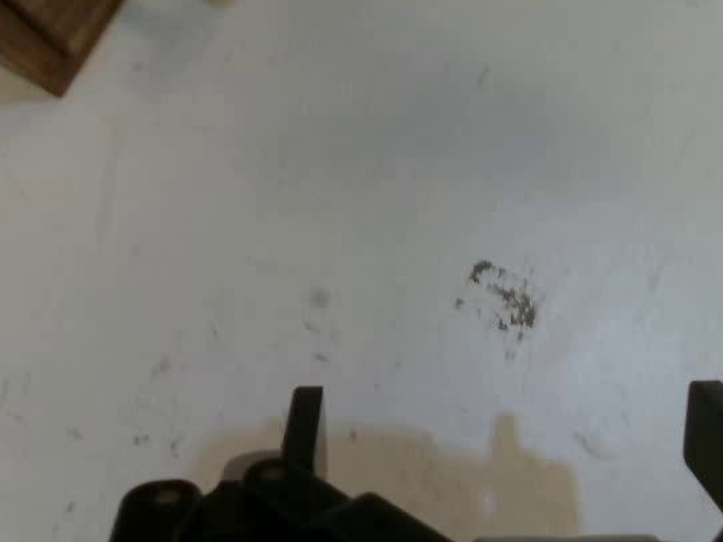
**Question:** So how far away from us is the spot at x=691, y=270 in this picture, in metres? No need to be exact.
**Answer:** roughly 0.35 metres

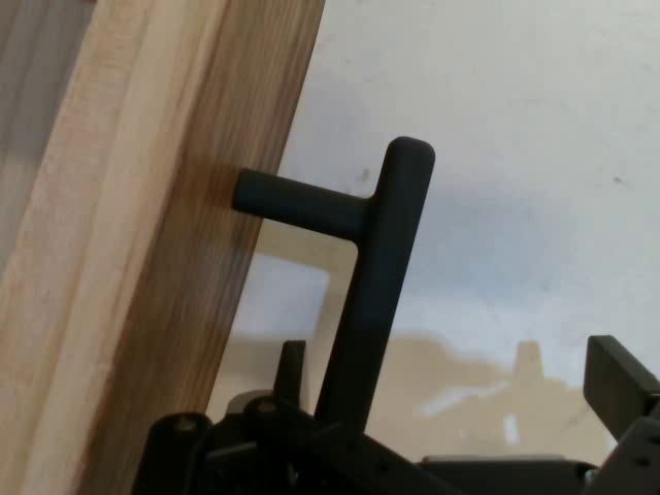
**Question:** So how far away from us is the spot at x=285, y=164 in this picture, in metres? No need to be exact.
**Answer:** roughly 0.26 metres

